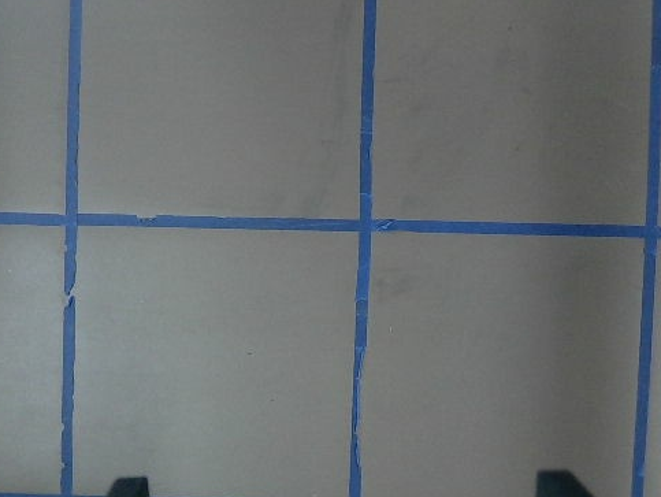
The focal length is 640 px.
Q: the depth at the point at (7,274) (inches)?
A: about 20.3 in
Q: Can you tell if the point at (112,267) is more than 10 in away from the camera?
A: yep
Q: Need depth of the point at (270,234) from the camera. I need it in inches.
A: about 20.8 in
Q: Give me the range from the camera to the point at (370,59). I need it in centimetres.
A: about 53.1 cm
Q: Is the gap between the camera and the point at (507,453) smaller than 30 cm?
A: nope
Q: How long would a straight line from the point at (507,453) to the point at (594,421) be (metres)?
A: about 0.078 m
